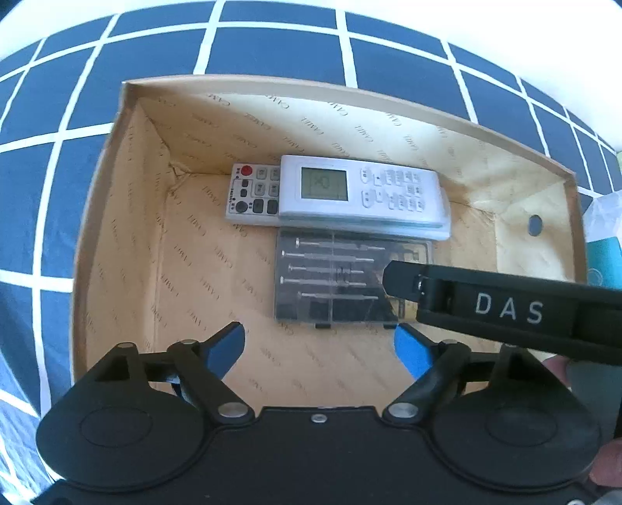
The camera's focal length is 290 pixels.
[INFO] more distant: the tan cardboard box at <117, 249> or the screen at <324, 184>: the screen
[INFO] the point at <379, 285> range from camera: 0.220 m
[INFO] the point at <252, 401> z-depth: 0.198 m
